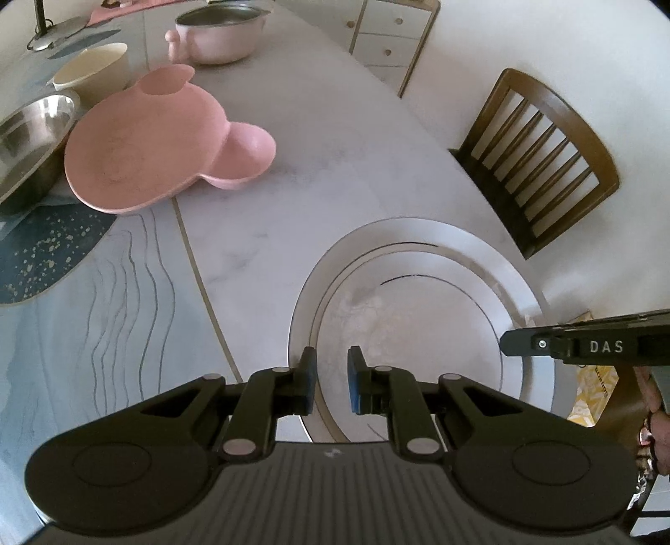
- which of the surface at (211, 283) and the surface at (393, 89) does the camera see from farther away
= surface at (393, 89)
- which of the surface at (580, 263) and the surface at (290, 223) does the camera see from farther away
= surface at (580, 263)
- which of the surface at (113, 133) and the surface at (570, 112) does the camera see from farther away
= surface at (570, 112)
